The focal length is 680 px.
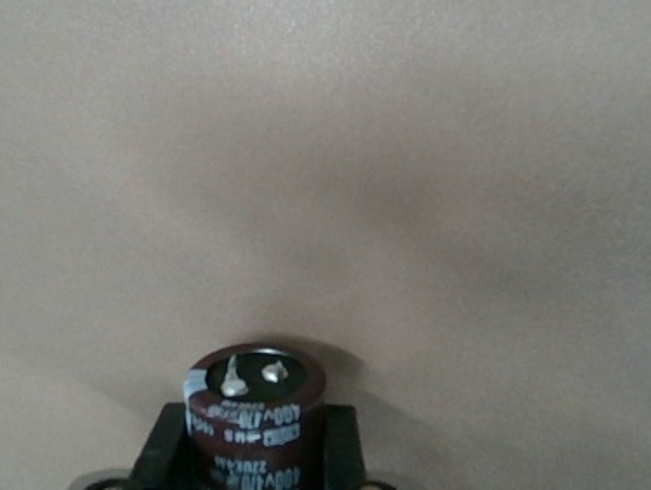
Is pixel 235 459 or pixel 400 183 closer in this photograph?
pixel 235 459

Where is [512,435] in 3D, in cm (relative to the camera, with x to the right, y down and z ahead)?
(4.6, 4.6, 16.8)

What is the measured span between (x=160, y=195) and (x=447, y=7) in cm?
8.0

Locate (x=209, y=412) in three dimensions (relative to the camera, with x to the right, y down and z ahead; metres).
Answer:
(-0.023, 0.033, 0.134)

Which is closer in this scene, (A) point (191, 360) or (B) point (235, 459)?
(B) point (235, 459)

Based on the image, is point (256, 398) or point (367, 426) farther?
point (367, 426)

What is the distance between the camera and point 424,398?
0.552ft

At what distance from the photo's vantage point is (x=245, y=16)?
15.1 centimetres

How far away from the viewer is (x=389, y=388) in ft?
0.554

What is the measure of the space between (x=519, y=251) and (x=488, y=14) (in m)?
0.053

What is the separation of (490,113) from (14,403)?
0.482 feet

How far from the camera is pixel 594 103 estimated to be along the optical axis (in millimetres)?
146

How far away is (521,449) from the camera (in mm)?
168

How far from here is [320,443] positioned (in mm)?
145

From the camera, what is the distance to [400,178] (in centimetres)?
15.6

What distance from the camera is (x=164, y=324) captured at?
6.79 inches

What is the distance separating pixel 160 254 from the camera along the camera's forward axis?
6.60 inches

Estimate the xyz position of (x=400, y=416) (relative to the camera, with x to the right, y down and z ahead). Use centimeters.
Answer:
(1.8, 4.2, 17.0)

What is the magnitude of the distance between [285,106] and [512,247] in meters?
0.062

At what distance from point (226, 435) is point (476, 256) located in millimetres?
69

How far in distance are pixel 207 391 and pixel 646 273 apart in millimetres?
101
